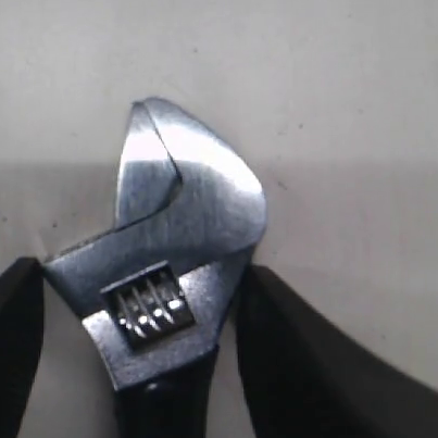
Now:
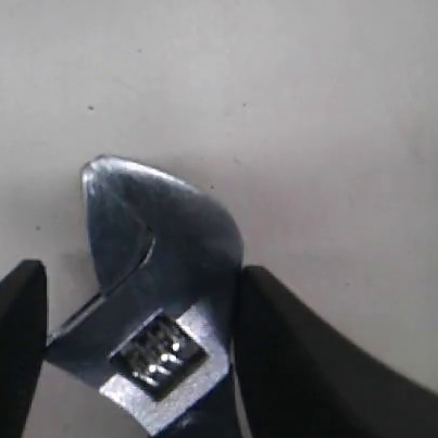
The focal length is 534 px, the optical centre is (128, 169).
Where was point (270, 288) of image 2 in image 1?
on the gripper
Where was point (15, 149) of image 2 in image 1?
[43, 134]
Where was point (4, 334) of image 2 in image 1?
on the gripper
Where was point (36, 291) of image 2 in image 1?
on the gripper
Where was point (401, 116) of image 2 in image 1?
out of view
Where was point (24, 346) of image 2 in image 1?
on the gripper
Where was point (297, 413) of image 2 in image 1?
on the gripper
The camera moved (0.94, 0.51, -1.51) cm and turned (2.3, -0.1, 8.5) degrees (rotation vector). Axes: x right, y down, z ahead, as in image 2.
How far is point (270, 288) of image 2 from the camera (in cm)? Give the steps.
In image 1: it moves with the camera, so can't triangulate
Depth by eye ≈ 10.5 cm
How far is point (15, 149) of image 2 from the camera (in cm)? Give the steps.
In image 1: (43, 134)
Lens distortion: small
Without the rotation = (43, 134) rotated by (-2.3, 0.1, -8.5) degrees = (41, 168)
Disparity in x = 41 − 15 = 26 px
Pixels from centre = 41 − 128 = -87 px
Depth = (focal length × move right − pixels from centre × move ahead) ÷ disparity = (534 × 0.94 − (-87) × (-1.51)) ÷ 26 = (501.96 − 131.37) ÷ 26 = 370.59 ÷ 26 = 14.3 cm
